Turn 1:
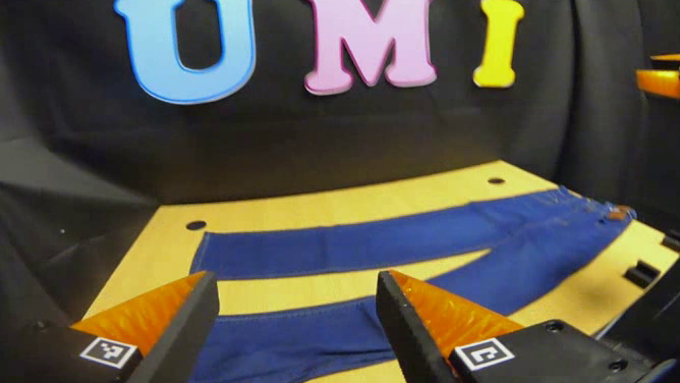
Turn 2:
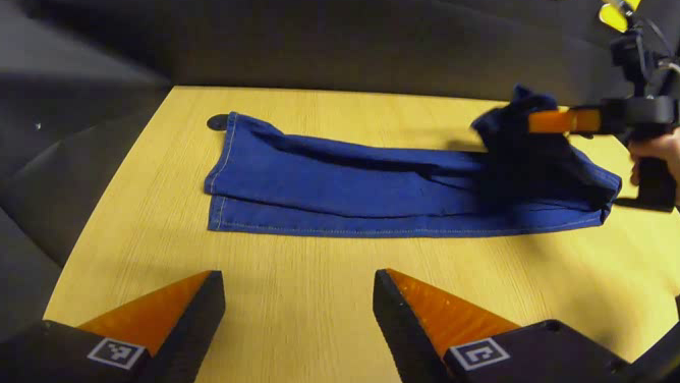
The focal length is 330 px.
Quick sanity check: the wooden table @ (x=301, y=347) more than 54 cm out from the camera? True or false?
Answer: false
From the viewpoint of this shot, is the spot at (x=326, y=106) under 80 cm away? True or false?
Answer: true
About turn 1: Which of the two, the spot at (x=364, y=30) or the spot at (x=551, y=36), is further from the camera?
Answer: spot at (x=551, y=36)
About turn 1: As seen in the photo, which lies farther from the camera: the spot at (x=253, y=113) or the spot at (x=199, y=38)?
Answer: spot at (x=253, y=113)
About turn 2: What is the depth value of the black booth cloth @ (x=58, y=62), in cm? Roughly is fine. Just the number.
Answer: 39
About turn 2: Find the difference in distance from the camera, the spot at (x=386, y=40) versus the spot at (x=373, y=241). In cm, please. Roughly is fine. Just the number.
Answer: 13
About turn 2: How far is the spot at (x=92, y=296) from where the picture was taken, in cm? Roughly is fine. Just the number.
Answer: 27
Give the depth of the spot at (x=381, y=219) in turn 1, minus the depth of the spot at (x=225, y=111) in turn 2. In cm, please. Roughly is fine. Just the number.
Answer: 21
